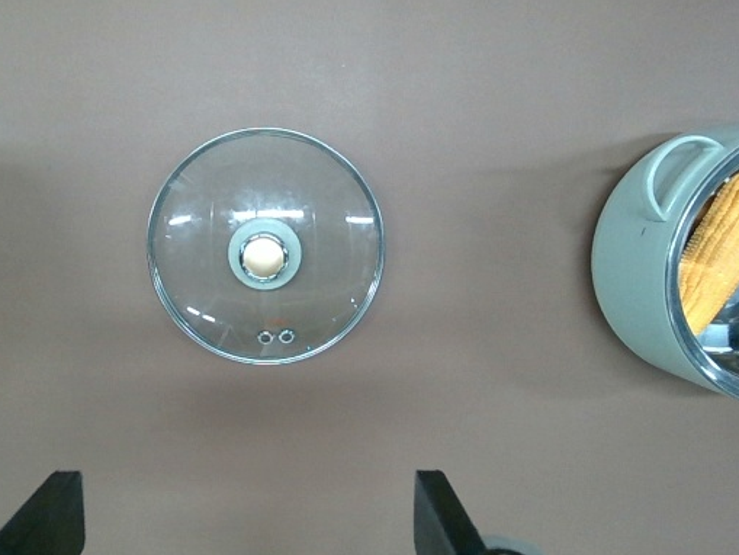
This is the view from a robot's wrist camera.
Would a gripper nudging the corn straight to the image's vertical midline push it right or left?
left
Which half of the picture would contain the corn, right or left, after a flip that keeps the top and bottom edges where they are?
left
